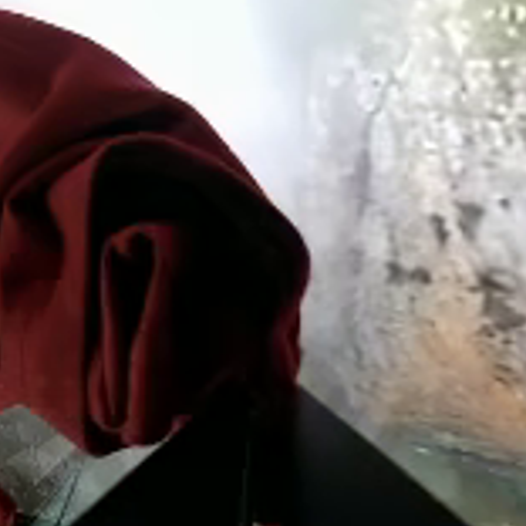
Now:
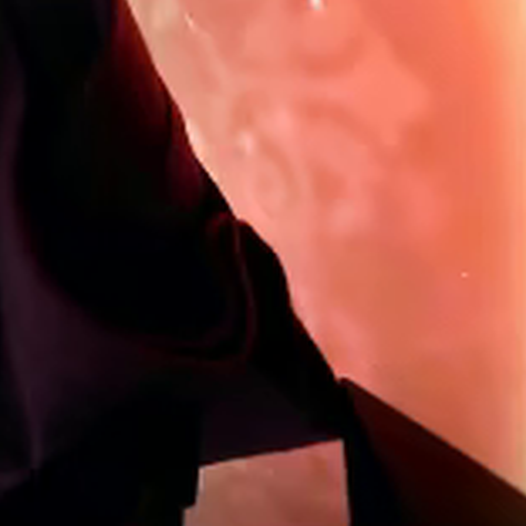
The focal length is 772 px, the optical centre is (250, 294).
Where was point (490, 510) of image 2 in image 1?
on the gripper
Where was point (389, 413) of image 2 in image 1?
on the gripper
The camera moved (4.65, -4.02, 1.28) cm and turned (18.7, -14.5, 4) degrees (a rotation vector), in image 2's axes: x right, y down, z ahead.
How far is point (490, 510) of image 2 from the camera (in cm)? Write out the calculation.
In image 1: it moves with the camera, so can't triangulate
Depth by eye ≈ 10.7 cm
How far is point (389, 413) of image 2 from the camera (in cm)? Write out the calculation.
In image 1: it moves with the camera, so can't triangulate
Depth by eye ≈ 14.6 cm
